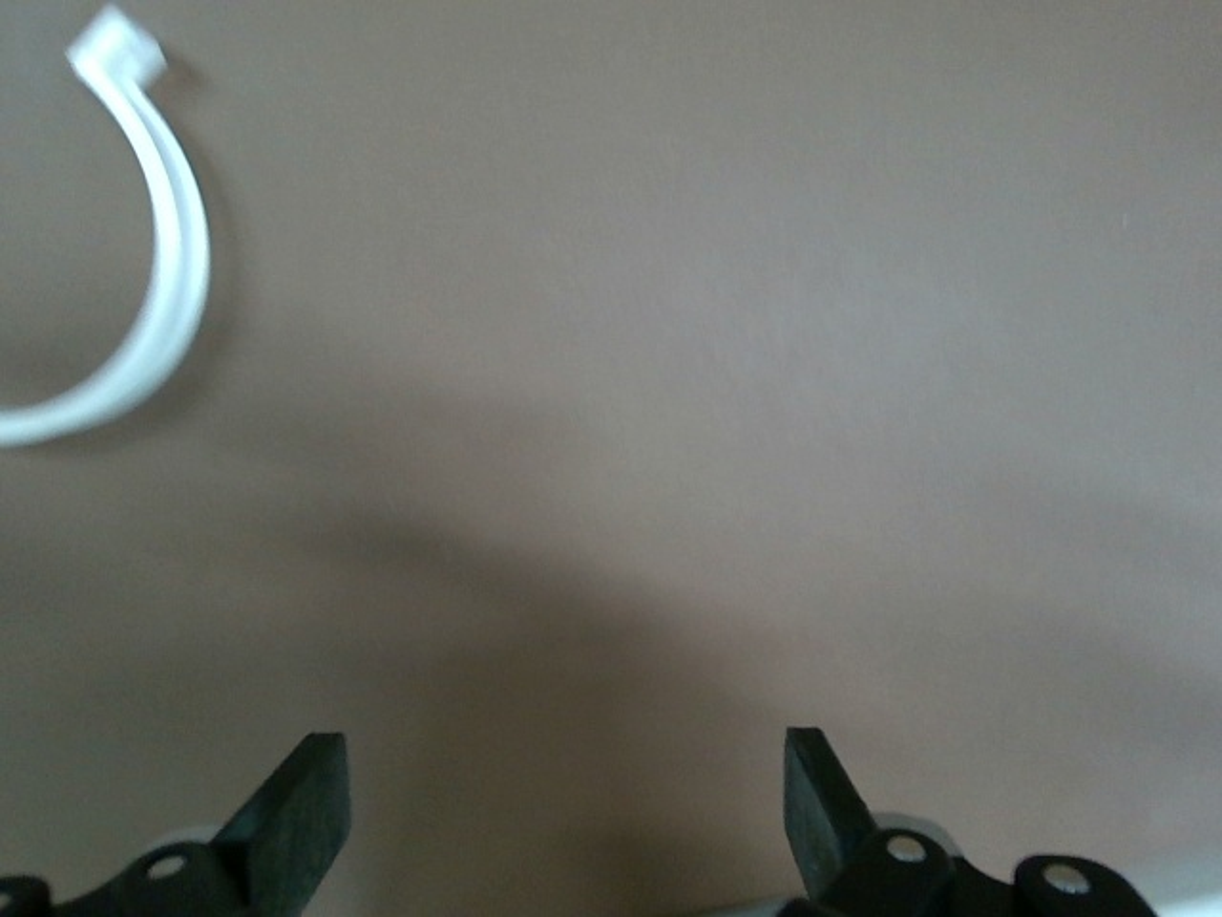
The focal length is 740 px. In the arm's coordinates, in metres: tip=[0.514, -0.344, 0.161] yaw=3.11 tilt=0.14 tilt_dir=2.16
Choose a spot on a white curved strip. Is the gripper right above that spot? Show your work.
White curved strip: pixel (163, 287)
Going straight down, the gripper lands at: (563, 531)
Offset right in the picture: about -0.151 m
Offset up in the picture: about 0.109 m
Picture right, in the arm's axes = (cos(yaw), sin(yaw)) = (cos(3.11), sin(3.11)) = (-1.000, 0.032)
Picture up, in the arm's axes = (-sin(yaw), cos(yaw)) = (-0.032, -1.000)
Move = offset right * picture right + offset up * picture up = -0.151 * (-1.000, 0.032) + 0.109 * (-0.032, -1.000) = (0.148, -0.114) m
Target = tip + move = (0.514, -0.344) + (0.148, -0.114) = (0.662, -0.458) m
Length of the move = sqrt(0.148^2 + (-0.114)^2) = 0.187 m
Lined up (within 0.02 m)? 0.187 >= 0.02, so no
